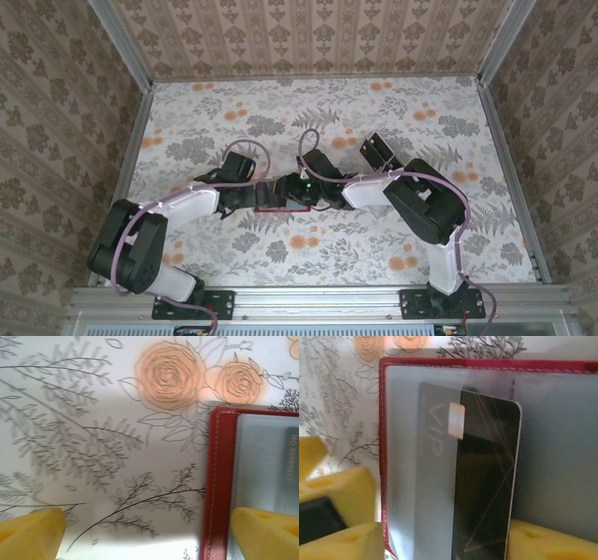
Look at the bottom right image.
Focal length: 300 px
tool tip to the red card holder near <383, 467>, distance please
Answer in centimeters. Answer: 7.9
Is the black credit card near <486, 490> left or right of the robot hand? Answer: right
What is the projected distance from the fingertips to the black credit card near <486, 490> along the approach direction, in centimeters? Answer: 0.7
